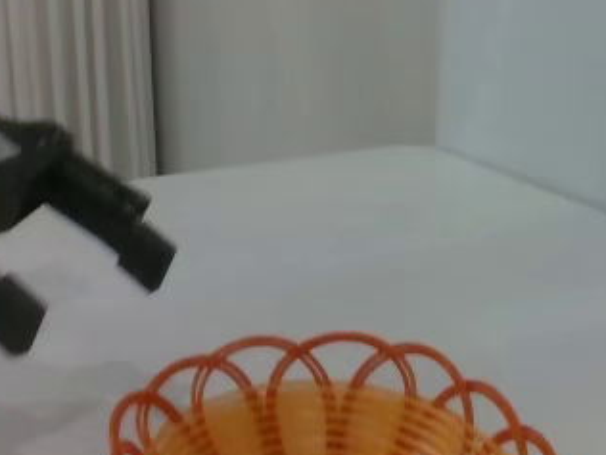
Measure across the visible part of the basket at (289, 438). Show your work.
Actual size ≈ 12.6 cm
Opposite edges: (112, 438), (543, 438)
Size in the image = 543 − 112 = 431 px
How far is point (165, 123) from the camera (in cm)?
192.3
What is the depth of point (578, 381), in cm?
46.9
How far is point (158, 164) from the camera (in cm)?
196.6
